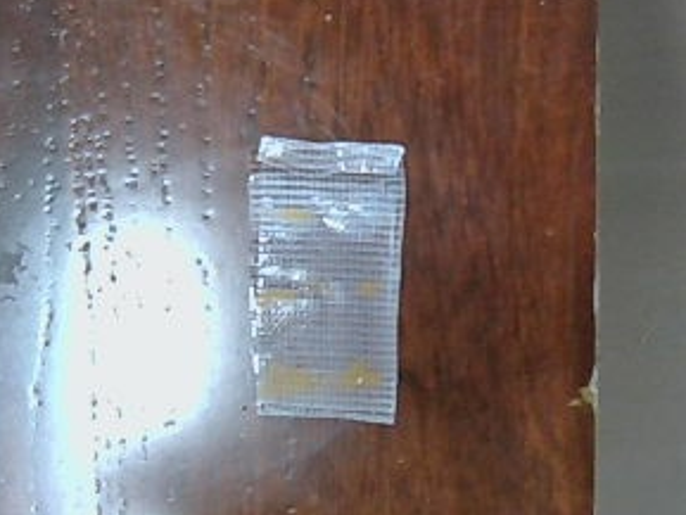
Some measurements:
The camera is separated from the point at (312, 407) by 0.24 m.
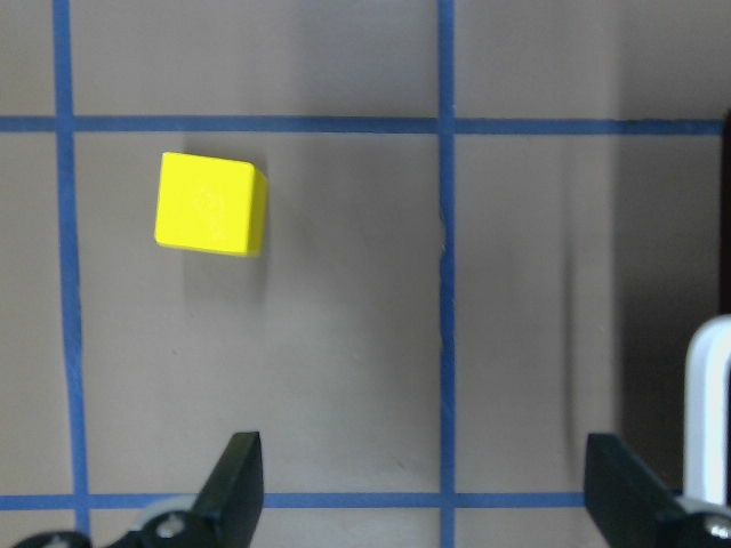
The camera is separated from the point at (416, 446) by 0.36 m.
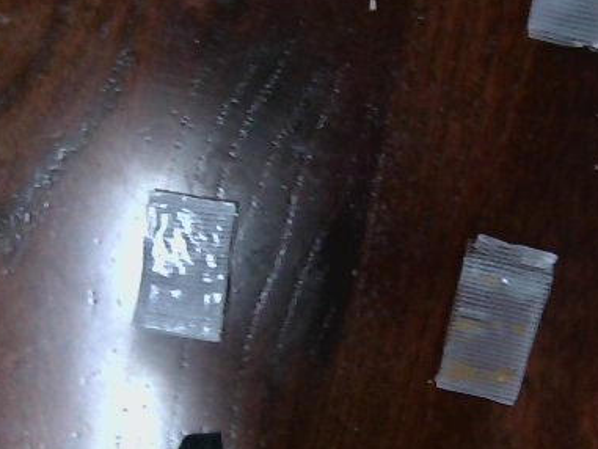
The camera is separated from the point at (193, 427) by 0.28 m.
